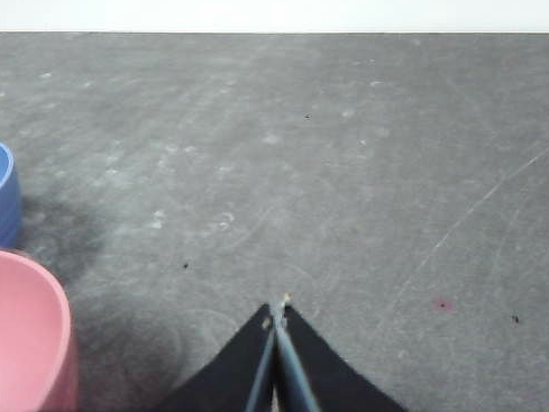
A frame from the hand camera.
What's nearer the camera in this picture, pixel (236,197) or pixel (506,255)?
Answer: It looks like pixel (506,255) is nearer.
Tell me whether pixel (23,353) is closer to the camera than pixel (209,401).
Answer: no
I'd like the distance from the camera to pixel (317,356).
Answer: It's about 9.8 centimeters away.
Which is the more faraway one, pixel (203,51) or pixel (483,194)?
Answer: The more distant is pixel (203,51).
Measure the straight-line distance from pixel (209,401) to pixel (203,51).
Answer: I'd say 69.2 centimeters.
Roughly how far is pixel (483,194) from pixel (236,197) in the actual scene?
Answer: About 18.4 centimeters.
